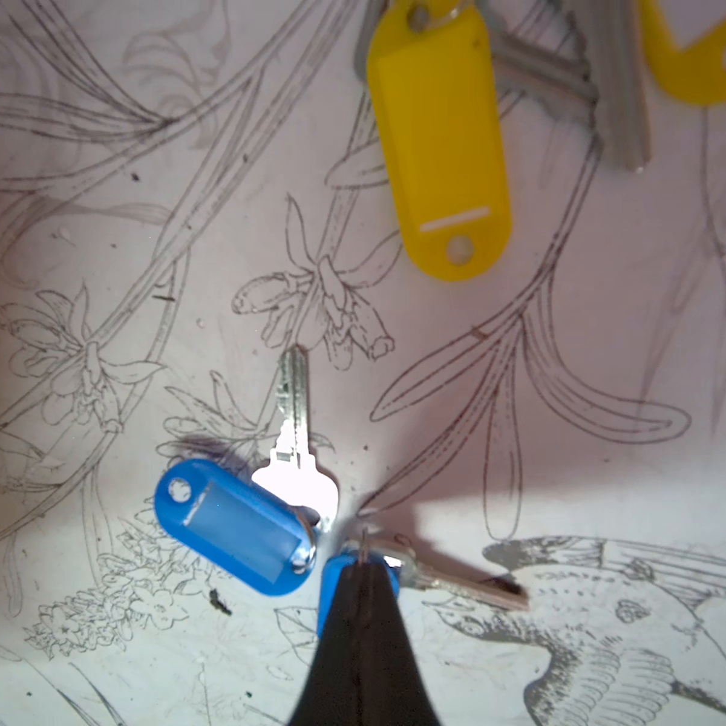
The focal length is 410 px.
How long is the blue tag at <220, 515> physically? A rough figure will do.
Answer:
around 5 centimetres
